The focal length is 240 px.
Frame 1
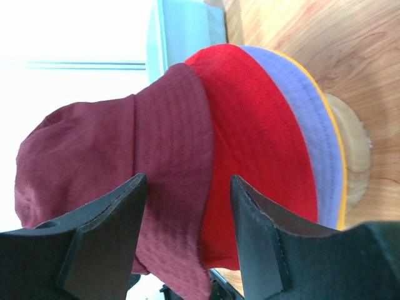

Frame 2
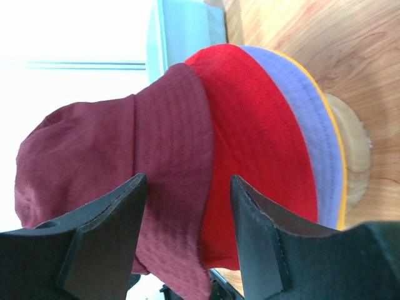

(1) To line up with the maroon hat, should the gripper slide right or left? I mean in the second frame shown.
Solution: left
